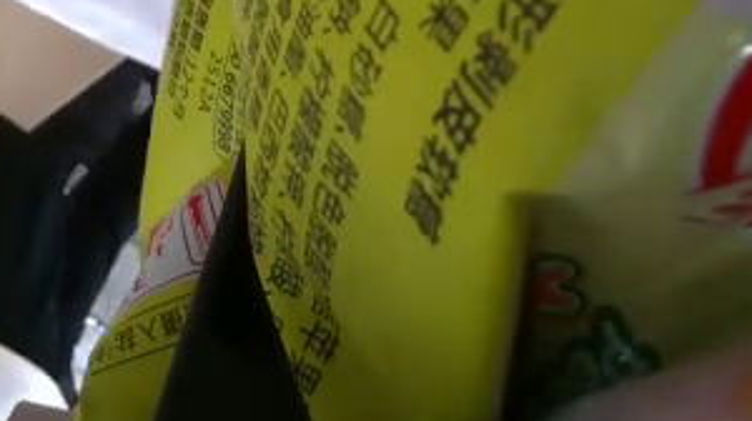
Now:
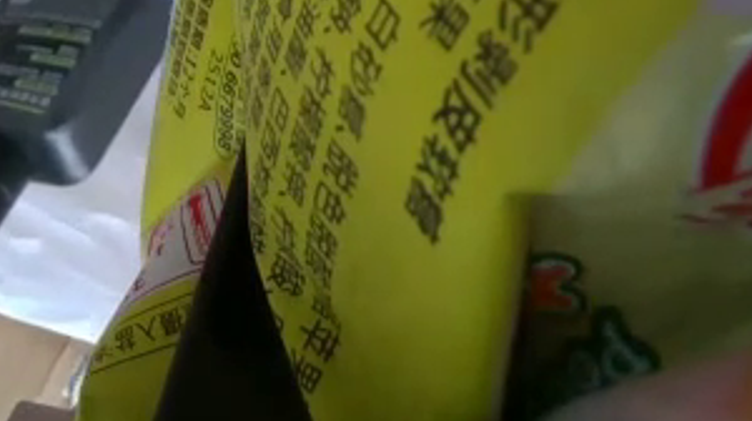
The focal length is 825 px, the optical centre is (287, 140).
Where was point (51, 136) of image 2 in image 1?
out of view
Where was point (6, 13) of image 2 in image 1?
out of view
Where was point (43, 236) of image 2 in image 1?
out of view
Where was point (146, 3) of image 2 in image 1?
out of view
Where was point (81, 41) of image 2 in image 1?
out of view
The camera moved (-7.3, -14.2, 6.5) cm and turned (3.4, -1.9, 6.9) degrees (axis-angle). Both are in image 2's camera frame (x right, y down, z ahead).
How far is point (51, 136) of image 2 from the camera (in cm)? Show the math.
In image 1: out of view, so can't triangulate
Depth ≈ 28.7 cm
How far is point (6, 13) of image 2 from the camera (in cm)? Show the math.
In image 1: out of view, so can't triangulate
Depth ≈ 32.4 cm
